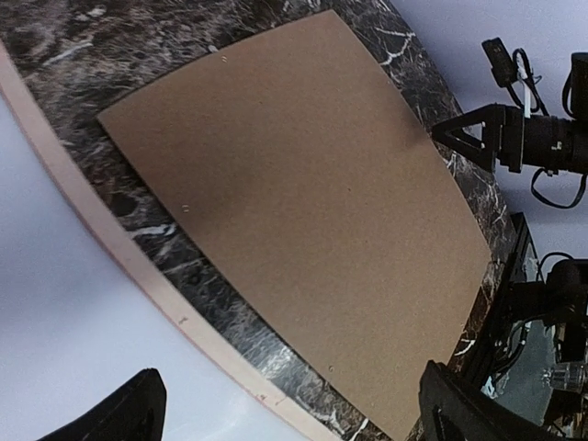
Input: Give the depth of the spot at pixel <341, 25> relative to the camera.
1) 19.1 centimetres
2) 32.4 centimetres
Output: 2
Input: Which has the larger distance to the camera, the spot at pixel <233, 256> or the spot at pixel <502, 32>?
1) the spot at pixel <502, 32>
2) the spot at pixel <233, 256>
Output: 1
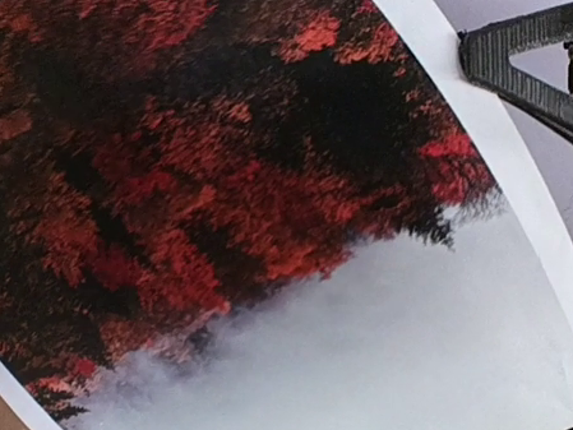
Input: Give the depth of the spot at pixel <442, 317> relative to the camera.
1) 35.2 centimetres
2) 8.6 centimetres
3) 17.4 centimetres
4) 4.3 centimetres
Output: 3
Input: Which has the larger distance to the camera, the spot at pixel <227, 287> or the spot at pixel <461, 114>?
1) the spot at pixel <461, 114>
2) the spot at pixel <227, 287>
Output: 2
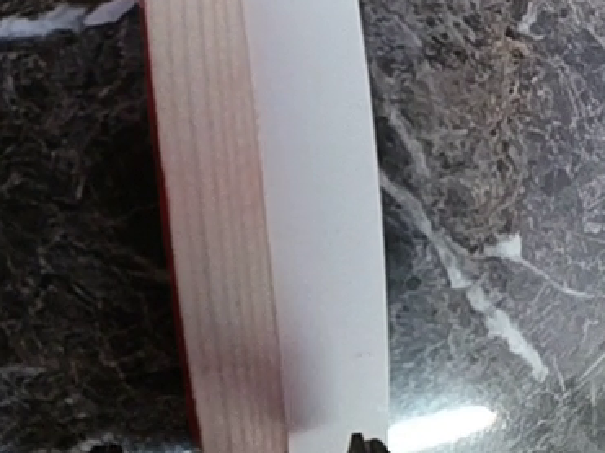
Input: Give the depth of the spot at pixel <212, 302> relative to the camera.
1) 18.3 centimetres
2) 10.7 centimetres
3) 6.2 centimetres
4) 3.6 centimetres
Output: 2
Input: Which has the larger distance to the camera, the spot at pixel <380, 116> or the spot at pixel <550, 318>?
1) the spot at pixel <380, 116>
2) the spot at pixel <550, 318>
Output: 2
